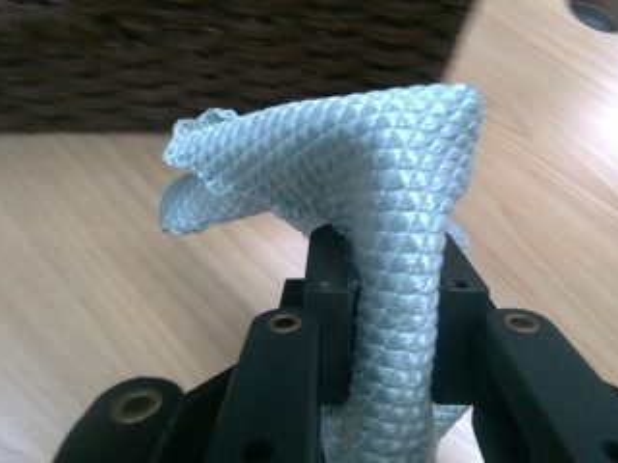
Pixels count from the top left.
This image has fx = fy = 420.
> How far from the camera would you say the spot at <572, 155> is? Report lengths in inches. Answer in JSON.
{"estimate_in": 8.8}
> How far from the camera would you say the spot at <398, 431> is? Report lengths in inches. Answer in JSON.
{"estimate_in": 2.9}
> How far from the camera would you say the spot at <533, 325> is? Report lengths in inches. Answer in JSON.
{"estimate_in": 2.7}
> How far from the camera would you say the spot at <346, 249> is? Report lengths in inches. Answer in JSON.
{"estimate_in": 3.3}
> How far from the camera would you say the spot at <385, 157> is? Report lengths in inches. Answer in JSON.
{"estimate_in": 2.8}
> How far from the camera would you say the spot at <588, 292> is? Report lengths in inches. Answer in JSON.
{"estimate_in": 7.6}
